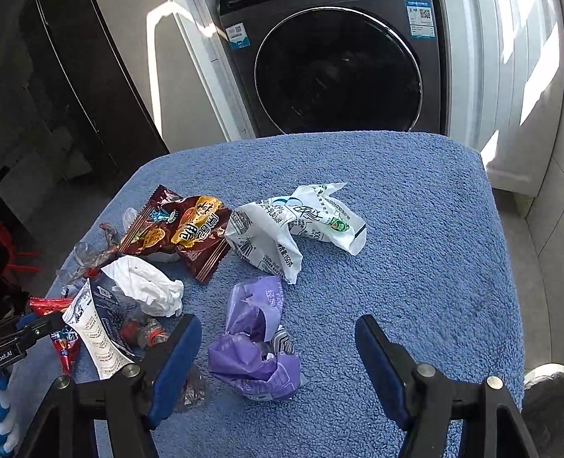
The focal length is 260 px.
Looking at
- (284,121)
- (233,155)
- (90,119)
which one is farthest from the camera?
(90,119)

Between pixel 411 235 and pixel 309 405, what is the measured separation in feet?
0.505

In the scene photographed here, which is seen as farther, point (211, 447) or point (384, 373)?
point (211, 447)

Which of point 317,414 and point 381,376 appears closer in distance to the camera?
point 381,376

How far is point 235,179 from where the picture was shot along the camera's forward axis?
0.331 metres

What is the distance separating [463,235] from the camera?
184 millimetres

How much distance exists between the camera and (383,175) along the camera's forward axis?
0.858 ft

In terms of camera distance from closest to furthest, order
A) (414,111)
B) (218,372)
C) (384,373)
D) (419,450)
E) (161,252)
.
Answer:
(419,450) → (384,373) → (218,372) → (161,252) → (414,111)

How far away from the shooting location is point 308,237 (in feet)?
0.752

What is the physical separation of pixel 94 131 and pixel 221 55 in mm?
969

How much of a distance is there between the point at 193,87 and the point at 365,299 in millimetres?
822

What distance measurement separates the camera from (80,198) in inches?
79.16

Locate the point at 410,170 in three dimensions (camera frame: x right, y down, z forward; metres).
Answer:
(0.142, -0.067, 0.258)

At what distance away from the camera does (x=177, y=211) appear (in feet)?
0.822

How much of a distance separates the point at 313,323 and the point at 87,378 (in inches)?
9.15

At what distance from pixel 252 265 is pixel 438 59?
68.3 cm

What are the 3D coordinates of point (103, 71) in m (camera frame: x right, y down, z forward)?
(-0.771, -0.721, 0.781)

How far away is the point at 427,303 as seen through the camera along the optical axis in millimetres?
157

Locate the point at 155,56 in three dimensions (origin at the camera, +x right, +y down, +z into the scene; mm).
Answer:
(-411, -586, 649)

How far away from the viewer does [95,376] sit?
0.568ft

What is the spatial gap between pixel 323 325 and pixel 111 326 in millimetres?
164

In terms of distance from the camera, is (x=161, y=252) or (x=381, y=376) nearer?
(x=381, y=376)

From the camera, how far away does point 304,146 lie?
34.3 cm
